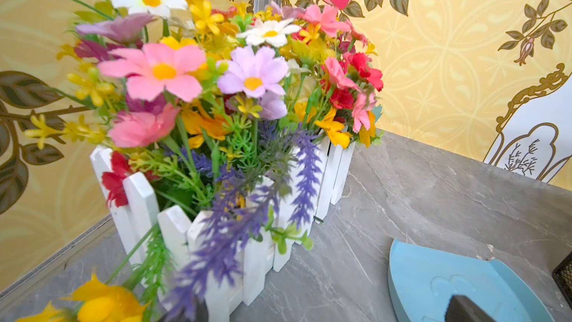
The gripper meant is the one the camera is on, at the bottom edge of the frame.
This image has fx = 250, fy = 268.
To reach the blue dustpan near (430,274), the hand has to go right.
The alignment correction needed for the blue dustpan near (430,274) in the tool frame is 110 mm right and 115 mm down.
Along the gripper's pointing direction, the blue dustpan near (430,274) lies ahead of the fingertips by 119 mm.
